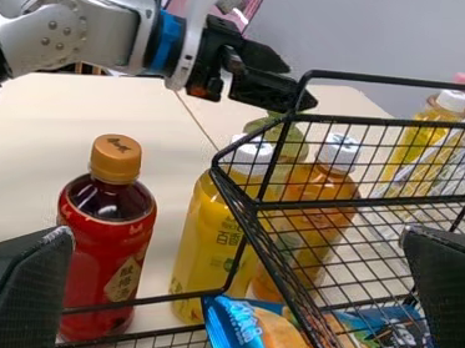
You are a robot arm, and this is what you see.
Width of the gold cap please.
1. 15 millimeters
2. 31 millimeters
3. 8 millimeters

2

Let me know the depth of the yellow bottle @ x=213, y=235.
1. 174 millimeters
2. 342 millimeters
3. 244 millimeters
4. 124 millimeters

2

From the yellow bottle @ x=213, y=235, how far is the red bottle @ x=107, y=210?
1. 80 millimeters
2. 207 millimeters
3. 128 millimeters

1

what is distance of the red bottle @ x=107, y=210 to the camera
1. 302 millimeters
2. 647 millimeters

1

